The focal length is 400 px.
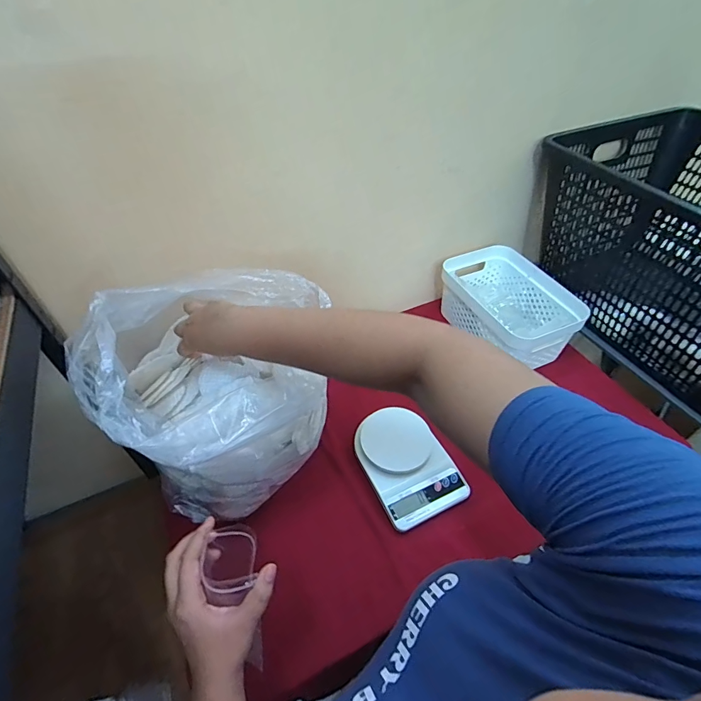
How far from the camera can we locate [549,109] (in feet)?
2.60

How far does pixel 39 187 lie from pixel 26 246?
7.9 cm

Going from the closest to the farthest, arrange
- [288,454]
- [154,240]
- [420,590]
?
[420,590]
[288,454]
[154,240]

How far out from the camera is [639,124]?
81.6 cm

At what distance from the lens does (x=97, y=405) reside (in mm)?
377

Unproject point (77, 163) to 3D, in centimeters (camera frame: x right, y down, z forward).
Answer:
(-32.5, -22.3, 47.6)

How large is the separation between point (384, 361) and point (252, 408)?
0.15 m

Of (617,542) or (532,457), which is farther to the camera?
(532,457)

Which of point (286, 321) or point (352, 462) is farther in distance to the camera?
point (352, 462)

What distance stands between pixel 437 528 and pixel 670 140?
3.140 ft

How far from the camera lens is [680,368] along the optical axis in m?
0.68

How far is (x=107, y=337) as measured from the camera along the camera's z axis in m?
0.39

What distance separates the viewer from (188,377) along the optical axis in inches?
20.94

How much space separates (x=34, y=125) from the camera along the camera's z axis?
43.4 centimetres

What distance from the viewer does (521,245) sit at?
3.000ft

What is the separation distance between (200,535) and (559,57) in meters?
0.97

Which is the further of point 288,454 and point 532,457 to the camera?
point 288,454

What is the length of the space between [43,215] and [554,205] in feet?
2.77

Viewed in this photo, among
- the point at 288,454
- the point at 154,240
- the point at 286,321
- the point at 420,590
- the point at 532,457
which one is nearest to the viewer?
the point at 532,457

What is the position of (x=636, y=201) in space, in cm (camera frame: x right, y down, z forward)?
(45.7, -23.8, 63.9)

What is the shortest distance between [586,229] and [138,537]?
102.3 centimetres

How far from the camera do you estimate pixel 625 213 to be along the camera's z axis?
0.67 metres

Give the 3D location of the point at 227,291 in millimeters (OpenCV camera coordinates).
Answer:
(-133, -63, 432)
